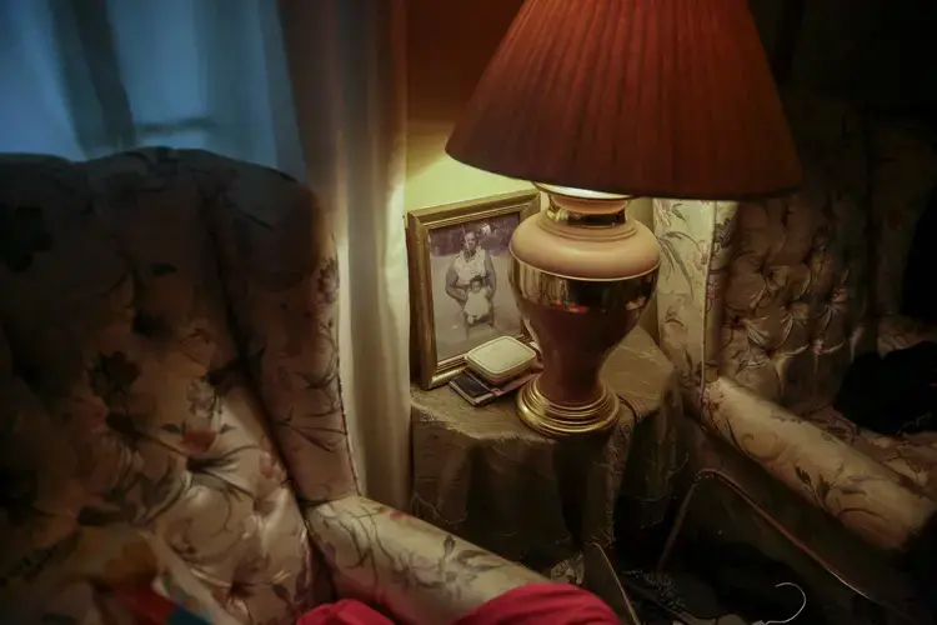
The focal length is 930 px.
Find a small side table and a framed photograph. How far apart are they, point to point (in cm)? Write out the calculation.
Small side table: at (549, 473), depth ~ 136.3 cm
Framed photograph: at (462, 280), depth ~ 140.5 cm
Offset in the image plane ~ 31.1 cm
Depth offset = 140.5 - 136.3 = 4.2 cm
Distance = sqrt(offset in the image plane**2 + depth offset**2) = sqrt(31.1**2 + 4.2**2) = 31.4 cm
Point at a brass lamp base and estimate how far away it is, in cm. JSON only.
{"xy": [577, 303], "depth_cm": 121.0}
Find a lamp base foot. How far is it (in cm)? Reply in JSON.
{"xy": [565, 414], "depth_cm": 134.2}
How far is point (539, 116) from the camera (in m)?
1.040
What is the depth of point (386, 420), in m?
1.381
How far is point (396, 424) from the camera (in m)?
1.381
